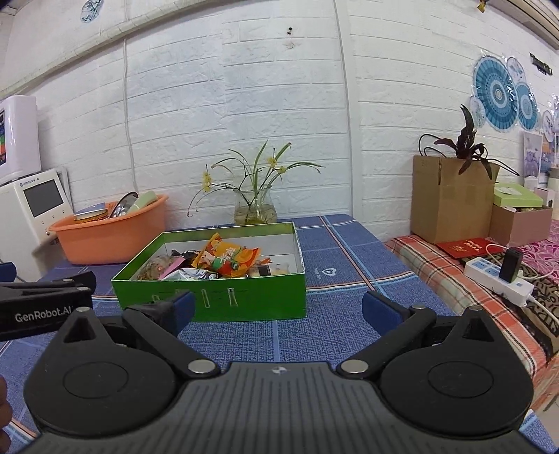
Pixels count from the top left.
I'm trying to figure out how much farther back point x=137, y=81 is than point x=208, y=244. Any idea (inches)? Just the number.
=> 8.4
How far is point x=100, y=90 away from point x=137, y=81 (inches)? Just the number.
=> 5.9
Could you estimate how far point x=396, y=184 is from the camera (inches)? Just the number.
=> 30.1
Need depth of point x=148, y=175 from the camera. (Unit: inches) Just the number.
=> 28.1
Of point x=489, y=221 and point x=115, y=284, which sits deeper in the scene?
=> point x=489, y=221
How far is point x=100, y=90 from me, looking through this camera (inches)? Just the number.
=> 24.0
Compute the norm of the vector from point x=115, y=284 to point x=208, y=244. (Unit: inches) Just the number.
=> 6.4
